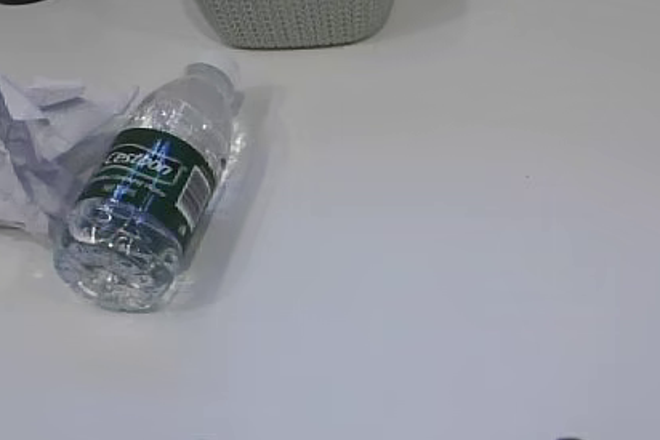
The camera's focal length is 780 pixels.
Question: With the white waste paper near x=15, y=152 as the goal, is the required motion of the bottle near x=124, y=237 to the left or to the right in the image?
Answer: Left

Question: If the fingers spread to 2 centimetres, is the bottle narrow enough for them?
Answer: No

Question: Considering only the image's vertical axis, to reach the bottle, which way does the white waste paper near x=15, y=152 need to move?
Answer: Down

